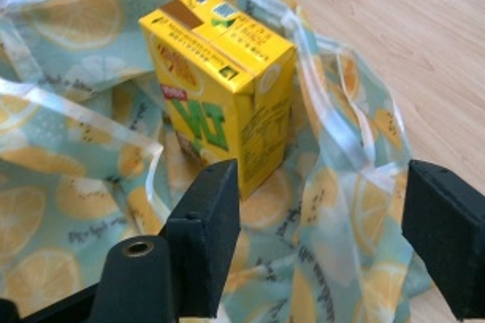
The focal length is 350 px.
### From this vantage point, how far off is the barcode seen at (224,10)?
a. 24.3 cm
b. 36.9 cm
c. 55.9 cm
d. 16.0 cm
d. 16.0 cm

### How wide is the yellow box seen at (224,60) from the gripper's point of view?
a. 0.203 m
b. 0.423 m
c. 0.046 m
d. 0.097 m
d. 0.097 m

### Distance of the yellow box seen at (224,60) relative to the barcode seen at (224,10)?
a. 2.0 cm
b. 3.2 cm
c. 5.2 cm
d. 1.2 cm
b. 3.2 cm

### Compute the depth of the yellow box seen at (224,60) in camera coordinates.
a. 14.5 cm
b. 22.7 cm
a. 14.5 cm

